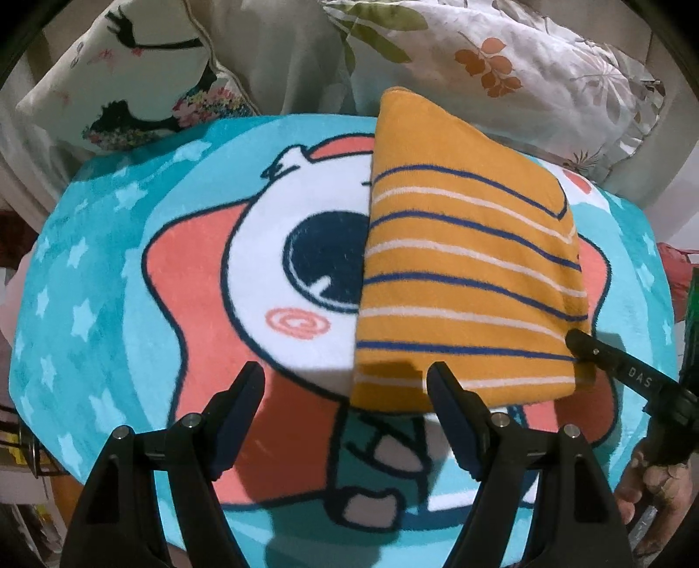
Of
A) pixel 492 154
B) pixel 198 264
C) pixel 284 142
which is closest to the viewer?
pixel 492 154

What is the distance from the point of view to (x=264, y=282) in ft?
0.68

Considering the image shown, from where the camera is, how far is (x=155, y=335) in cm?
19.1

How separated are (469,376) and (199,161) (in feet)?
1.16

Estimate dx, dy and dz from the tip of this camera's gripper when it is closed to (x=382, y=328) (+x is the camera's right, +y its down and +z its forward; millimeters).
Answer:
(21, -14, 24)

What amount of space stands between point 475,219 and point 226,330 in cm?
19.9

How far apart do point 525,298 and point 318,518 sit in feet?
0.70

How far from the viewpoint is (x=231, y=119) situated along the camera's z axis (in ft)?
0.96

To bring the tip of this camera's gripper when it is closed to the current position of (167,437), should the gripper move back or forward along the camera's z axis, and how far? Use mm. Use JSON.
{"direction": "back", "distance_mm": 71}

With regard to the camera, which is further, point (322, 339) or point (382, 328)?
point (322, 339)

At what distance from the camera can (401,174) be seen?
176 millimetres

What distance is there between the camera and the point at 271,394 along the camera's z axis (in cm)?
17.7

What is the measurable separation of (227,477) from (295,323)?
13.3cm

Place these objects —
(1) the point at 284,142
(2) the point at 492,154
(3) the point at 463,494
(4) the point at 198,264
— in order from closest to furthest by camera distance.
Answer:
(3) the point at 463,494 → (2) the point at 492,154 → (4) the point at 198,264 → (1) the point at 284,142

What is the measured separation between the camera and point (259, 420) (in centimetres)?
16.9

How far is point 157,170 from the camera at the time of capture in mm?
265

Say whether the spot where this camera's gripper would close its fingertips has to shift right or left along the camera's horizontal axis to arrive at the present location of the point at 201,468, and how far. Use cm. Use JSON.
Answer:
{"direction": "left", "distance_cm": 3.8}

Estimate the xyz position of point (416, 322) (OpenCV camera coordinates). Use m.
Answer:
(0.040, 0.017, 0.149)

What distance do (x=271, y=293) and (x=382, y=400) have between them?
11.7 cm

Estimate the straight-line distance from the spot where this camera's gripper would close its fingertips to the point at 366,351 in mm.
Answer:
29

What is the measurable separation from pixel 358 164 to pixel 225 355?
22.0cm

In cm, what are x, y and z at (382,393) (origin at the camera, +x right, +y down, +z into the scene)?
(2.1, 5.7, 14.4)

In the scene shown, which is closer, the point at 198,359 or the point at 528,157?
the point at 198,359

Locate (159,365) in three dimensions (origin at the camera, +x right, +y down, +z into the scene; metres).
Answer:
(-0.158, 0.062, 0.181)

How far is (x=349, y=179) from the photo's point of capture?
248 millimetres

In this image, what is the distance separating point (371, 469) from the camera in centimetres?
15.8

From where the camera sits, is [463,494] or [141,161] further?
[141,161]
